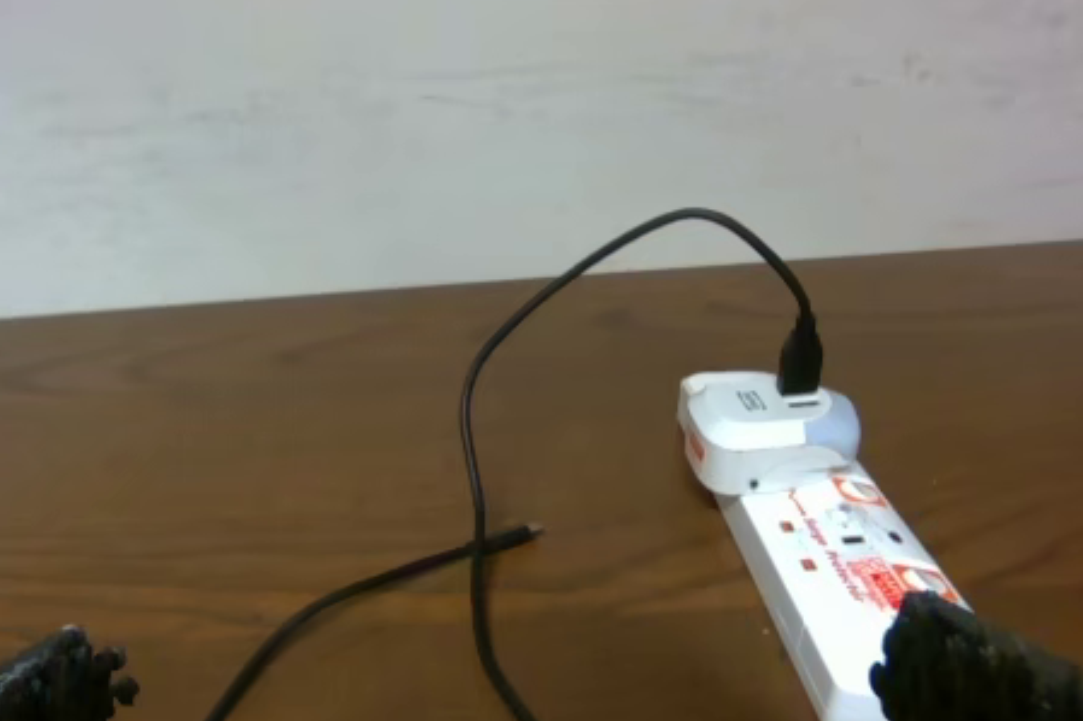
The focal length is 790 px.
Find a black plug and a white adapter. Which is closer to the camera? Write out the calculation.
Black plug: pixel (799, 372), depth ≈ 33.7 cm
White adapter: pixel (838, 560), depth ≈ 29.4 cm
Depths: 29.4 < 33.7
Closer to the camera: white adapter
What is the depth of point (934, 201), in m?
0.577
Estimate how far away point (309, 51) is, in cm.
52.9
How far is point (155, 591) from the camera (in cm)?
34.7
